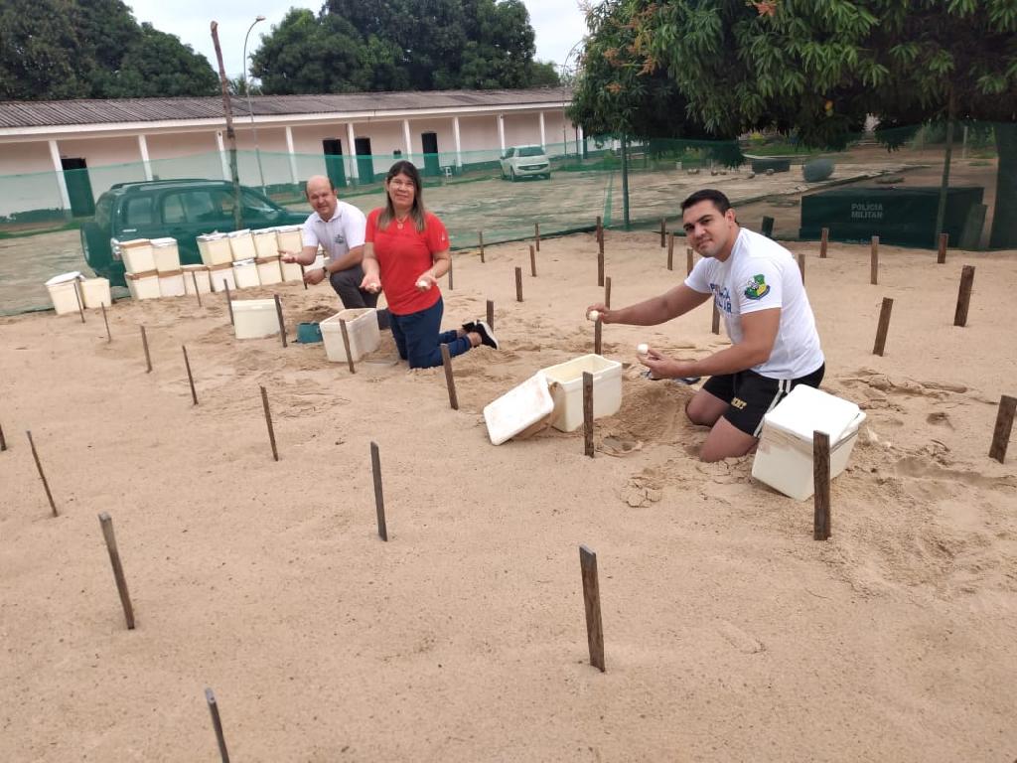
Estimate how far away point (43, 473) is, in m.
3.350
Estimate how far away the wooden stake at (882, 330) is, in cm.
486.7
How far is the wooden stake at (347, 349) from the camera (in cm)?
511.9
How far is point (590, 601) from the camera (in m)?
2.152
